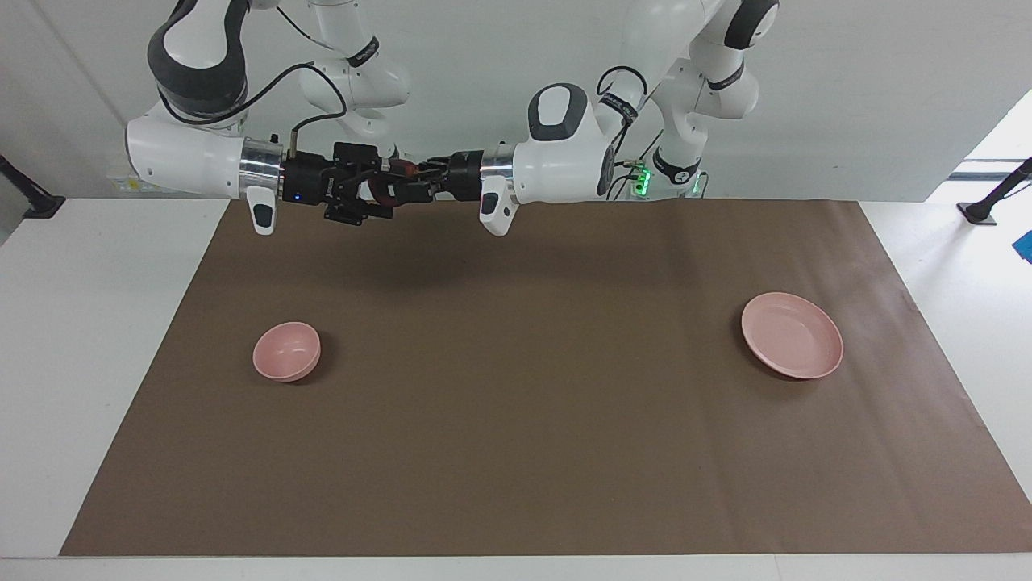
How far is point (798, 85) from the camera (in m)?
1.698
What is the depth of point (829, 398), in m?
0.942
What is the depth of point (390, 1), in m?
1.460
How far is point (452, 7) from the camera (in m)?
1.473
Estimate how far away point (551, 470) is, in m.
0.857
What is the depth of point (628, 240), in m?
1.177
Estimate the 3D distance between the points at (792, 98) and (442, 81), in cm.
122.5
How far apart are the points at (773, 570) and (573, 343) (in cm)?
49.4
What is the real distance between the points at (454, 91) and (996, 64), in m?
1.816
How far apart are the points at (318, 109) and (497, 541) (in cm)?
97.2
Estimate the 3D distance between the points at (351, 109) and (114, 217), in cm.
63.5
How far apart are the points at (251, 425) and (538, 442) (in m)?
0.522
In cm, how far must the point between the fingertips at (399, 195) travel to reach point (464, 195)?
11.8
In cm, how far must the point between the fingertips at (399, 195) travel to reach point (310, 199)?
13.3
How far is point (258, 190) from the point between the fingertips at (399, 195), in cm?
19.7
